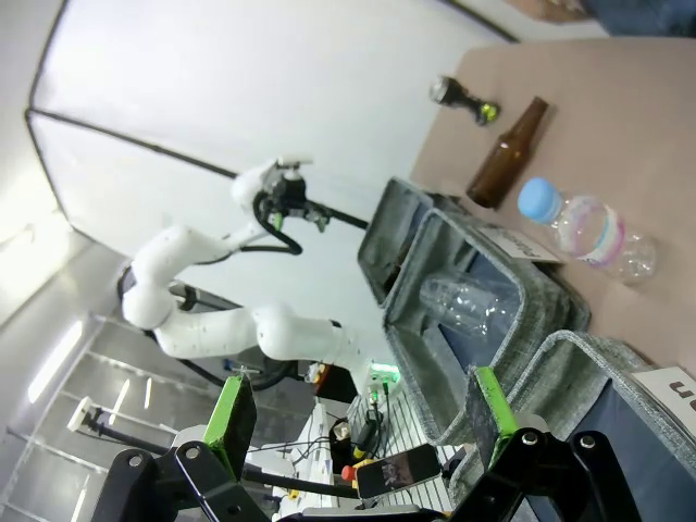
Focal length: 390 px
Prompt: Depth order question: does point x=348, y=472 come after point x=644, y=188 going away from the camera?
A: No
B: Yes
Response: B

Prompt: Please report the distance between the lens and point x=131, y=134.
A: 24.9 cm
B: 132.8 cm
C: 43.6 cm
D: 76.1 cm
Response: B

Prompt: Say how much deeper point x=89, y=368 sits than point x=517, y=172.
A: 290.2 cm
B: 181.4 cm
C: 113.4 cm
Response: A

